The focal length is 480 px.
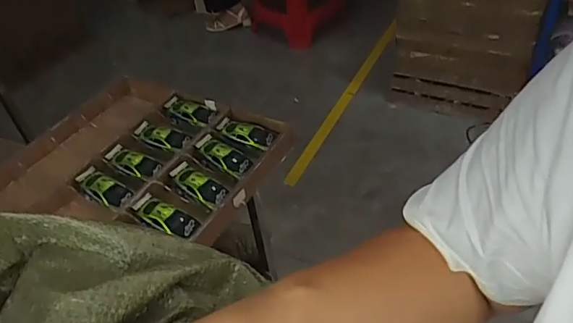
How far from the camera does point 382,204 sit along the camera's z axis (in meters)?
1.48

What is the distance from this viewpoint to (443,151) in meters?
1.67

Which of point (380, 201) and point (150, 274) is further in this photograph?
point (380, 201)

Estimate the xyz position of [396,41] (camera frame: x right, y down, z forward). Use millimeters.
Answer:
(380, -413, 1647)

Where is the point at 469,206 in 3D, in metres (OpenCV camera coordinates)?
(0.114, 0.028, 0.296)

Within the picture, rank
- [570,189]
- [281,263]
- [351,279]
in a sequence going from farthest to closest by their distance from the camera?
[281,263] > [351,279] > [570,189]

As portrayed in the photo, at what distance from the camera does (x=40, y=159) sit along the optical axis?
0.91 metres

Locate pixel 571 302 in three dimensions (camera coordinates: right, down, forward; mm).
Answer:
(125, 62, 210)

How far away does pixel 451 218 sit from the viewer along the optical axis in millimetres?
314

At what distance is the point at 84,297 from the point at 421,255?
0.23 m

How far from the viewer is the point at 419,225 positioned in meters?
0.34

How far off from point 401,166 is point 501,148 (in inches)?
57.75

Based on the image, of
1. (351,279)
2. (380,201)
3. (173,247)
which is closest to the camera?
(351,279)

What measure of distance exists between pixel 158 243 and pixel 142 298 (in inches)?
2.10

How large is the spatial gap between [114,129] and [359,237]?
85.0 cm

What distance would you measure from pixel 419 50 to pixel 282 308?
1483mm

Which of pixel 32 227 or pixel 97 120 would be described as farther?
pixel 97 120

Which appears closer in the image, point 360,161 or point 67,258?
point 67,258

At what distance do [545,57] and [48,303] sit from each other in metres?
1.51

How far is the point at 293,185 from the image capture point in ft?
5.19

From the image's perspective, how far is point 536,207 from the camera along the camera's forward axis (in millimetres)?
240

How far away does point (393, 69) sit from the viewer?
171.7 centimetres

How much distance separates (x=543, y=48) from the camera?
1.39 m
